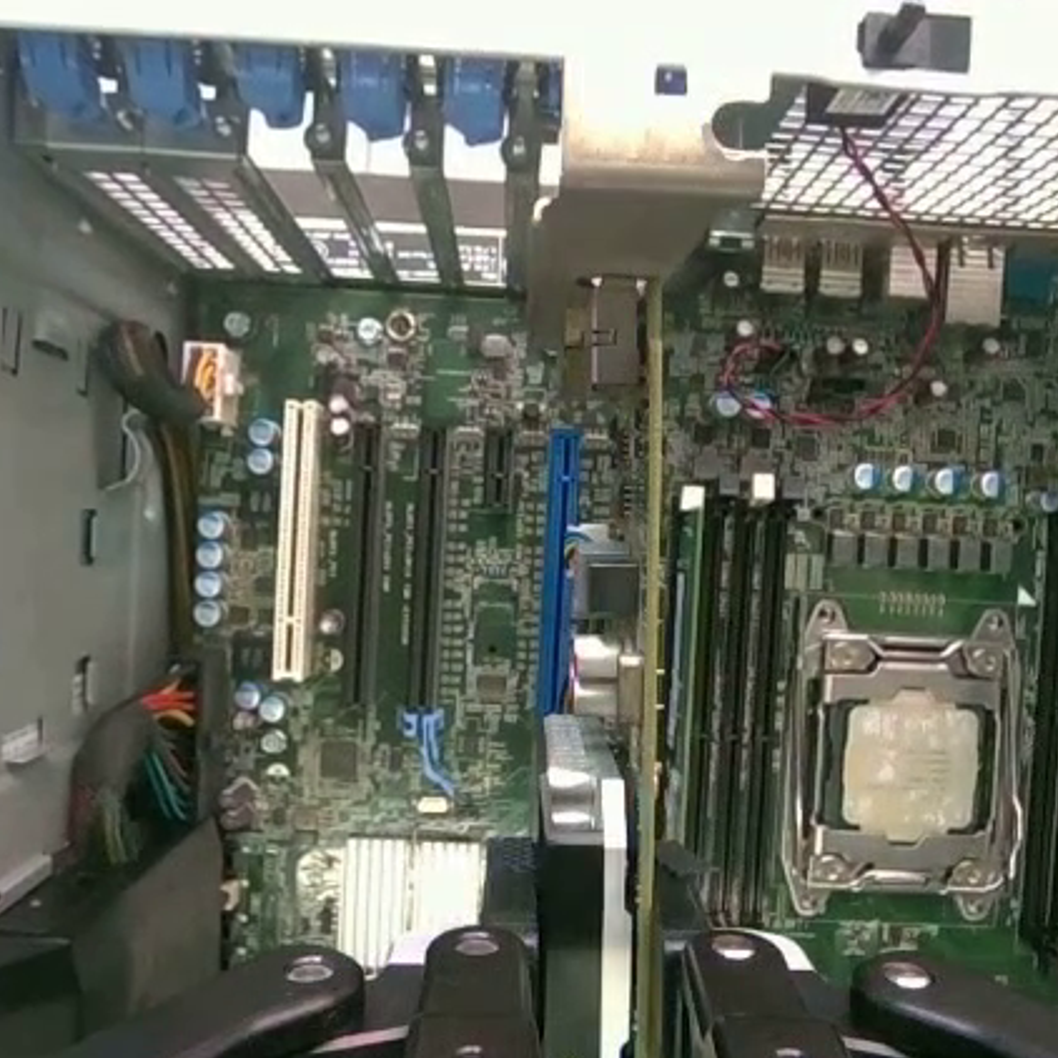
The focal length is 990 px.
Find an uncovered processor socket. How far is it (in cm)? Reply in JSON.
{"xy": [908, 760], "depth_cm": 31.5}
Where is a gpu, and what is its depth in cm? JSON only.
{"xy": [592, 878], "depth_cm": 12.5}
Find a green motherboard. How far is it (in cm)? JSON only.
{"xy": [946, 450], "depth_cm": 31.9}
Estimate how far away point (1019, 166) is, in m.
0.236
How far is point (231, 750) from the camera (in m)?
0.312
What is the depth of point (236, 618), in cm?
31.2
